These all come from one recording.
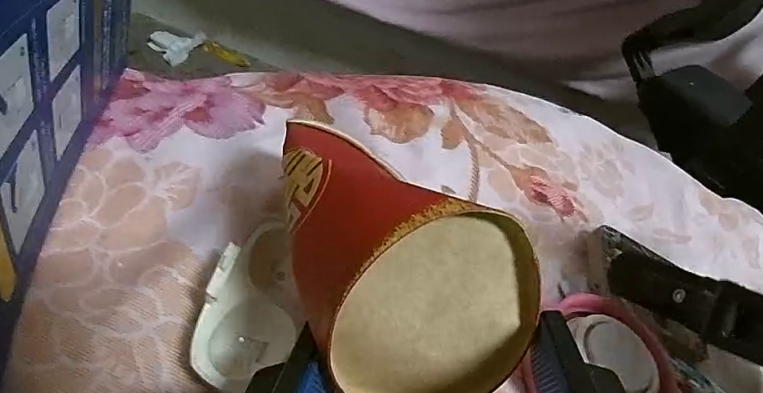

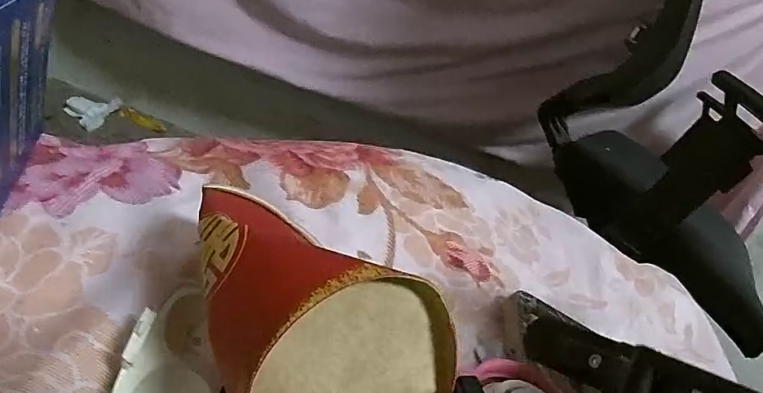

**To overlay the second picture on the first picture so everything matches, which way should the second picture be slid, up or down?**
Up.

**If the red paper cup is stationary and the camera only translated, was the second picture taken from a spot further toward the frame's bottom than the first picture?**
No.

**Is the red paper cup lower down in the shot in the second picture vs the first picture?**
Yes.

